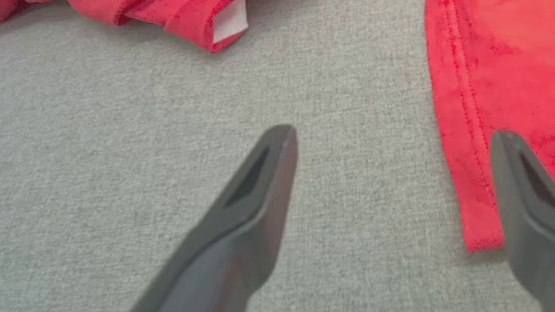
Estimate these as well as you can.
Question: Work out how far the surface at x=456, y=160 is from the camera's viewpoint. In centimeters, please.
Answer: The surface at x=456, y=160 sits 17.5 centimeters from the camera.

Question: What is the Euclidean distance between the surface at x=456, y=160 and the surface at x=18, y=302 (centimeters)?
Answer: The surface at x=456, y=160 and the surface at x=18, y=302 sit about 18.2 centimeters from each other.

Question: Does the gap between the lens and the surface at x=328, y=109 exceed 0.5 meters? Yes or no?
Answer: no

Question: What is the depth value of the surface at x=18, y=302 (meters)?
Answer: Relative to the camera, the surface at x=18, y=302 sits at a depth of 0.218 meters.

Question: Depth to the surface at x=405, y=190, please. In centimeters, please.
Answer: The surface at x=405, y=190 is at a depth of 18.5 centimeters.

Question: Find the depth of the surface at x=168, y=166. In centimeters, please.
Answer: Looking through the camera, the surface at x=168, y=166 is about 23.3 centimeters away.

